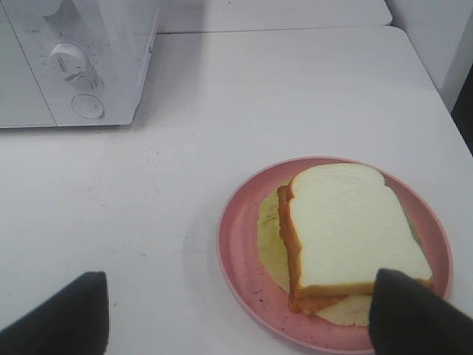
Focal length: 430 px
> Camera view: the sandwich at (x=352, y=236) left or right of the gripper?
For the sandwich at (x=352, y=236), it's right.
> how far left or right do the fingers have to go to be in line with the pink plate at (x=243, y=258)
About 9 mm to the right, I think.
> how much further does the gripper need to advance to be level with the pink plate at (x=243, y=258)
That'd be 254 mm.
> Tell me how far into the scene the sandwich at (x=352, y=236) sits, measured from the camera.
365 mm or so.
